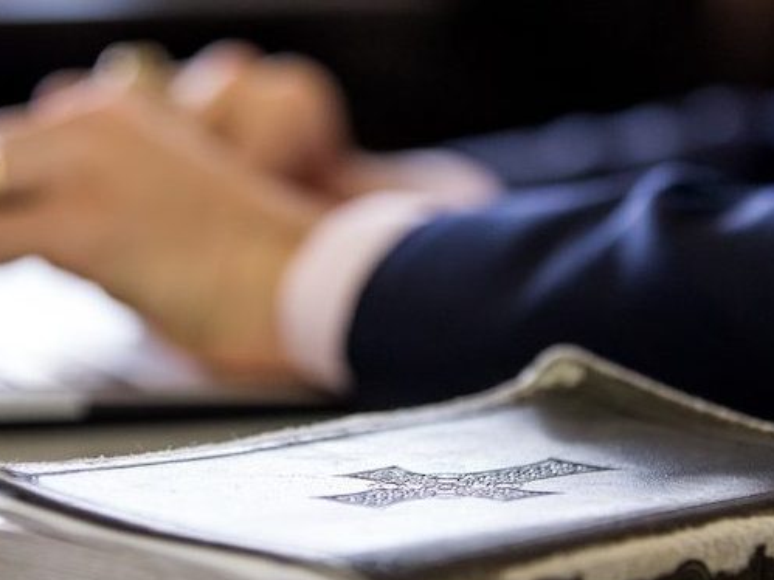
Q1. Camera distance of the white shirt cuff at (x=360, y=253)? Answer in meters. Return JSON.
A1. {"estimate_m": 0.761}

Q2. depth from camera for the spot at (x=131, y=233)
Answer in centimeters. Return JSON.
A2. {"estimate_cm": 79.5}

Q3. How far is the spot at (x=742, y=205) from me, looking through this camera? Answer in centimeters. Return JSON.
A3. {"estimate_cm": 69.5}

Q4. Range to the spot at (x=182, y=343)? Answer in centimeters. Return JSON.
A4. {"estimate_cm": 79.9}

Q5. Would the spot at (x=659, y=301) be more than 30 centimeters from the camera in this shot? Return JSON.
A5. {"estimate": true}

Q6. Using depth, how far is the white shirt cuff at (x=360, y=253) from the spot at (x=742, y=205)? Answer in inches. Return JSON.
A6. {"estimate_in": 4.7}

